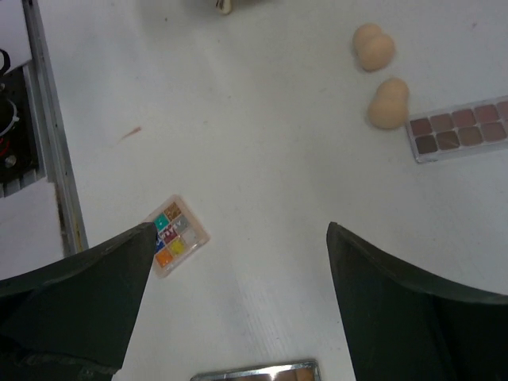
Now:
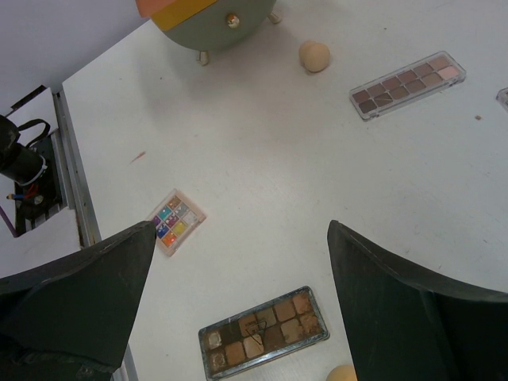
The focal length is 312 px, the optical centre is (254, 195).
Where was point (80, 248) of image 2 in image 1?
[61, 234]
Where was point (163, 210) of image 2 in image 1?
[159, 219]
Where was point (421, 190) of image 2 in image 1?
[465, 277]
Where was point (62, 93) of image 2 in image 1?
[35, 3]
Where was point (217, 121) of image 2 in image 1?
[233, 109]
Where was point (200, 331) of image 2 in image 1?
[192, 378]
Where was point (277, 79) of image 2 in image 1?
[317, 66]
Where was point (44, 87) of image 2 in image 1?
out of view
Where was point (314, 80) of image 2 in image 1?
[366, 82]
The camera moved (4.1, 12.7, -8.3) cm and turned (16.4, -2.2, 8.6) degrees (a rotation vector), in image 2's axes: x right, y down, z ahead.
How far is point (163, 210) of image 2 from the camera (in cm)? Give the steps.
Same point in image 1: (159, 219)
Lens distortion: small
Without the rotation = (159, 219) rotated by (-16.4, 2.2, -8.6) degrees = (178, 327)
Parallax in y = 327 − 210 = 117 px
Pixels from centre = 327 − 195 = 132 px
Depth = (focal length × move down − pixels from centre × move ahead) / parallax = (312 × 12.7 − 132 × (-8.3)) / 117 = (3962.4 − (-1095.6)) / 117 = 5058 / 117 = 43.2 cm
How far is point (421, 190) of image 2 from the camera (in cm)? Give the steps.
Same point in image 1: (465, 277)
Lens distortion: small
Without the rotation = (465, 277) rotated by (-16.4, 2.2, -8.6) degrees = (527, 347)
Parallax in y = 347 − 190 = 157 px
Pixels from centre = 347 − 195 = 152 px
Depth = (focal length × move down − pixels from centre × move ahead) / parallax = (312 × 12.7 − 152 × (-8.3)) / 157 = (3962.4 − (-1261.6)) / 157 = 5224 / 157 = 33.3 cm
